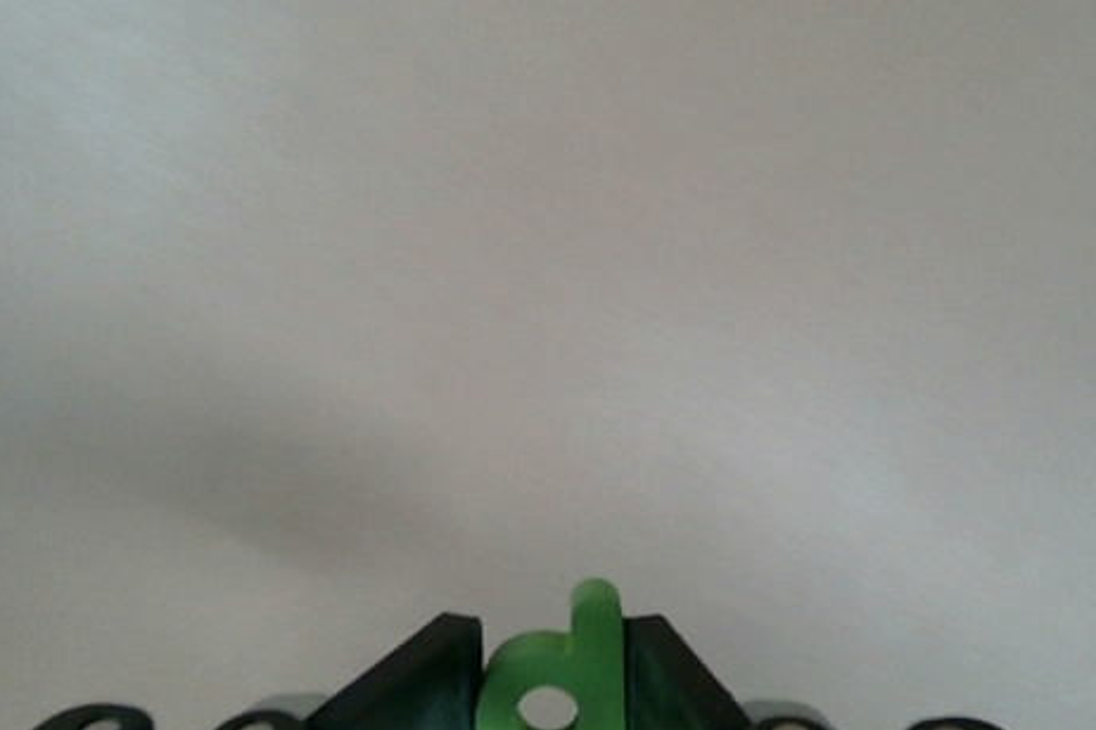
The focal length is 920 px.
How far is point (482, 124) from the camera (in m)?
0.23
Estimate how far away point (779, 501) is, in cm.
25.5
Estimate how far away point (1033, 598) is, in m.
0.27
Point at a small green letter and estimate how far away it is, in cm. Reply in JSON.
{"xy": [580, 664], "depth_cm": 14.3}
